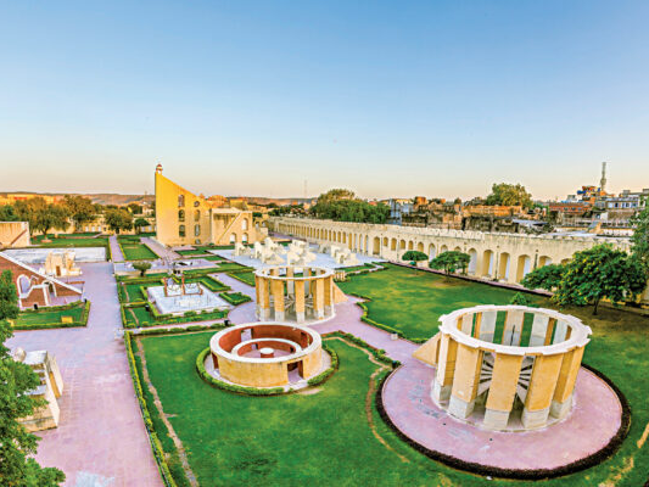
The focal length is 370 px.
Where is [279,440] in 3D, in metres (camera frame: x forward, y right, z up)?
(13.27, -1.64, -7.16)

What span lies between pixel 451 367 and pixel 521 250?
25.4m

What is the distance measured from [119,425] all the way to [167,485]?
443cm

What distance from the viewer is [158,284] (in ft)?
119

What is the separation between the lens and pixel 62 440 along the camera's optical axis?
13.1m

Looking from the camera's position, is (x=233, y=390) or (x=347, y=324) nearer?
(x=233, y=390)

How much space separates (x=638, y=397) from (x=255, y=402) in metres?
16.4

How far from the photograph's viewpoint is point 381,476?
11.5m

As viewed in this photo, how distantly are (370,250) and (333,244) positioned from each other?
33.8 ft

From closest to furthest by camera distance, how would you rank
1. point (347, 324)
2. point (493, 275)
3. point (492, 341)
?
point (492, 341), point (347, 324), point (493, 275)

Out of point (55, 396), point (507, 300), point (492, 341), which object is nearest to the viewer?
point (55, 396)

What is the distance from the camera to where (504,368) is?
13165mm

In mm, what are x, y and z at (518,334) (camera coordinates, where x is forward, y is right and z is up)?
(19501, 10316, -4852)

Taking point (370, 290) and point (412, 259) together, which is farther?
point (412, 259)

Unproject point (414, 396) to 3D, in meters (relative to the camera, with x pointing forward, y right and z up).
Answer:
(16.03, 3.95, -6.72)

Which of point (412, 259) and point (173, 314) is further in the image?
point (412, 259)

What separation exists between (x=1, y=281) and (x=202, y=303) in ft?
47.0

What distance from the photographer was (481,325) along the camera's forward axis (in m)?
19.6

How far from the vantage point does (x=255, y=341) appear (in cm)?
2057

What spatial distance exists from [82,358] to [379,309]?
1937 centimetres

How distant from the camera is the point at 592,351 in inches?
791

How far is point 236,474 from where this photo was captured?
11.7 meters

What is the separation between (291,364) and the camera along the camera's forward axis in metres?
18.2
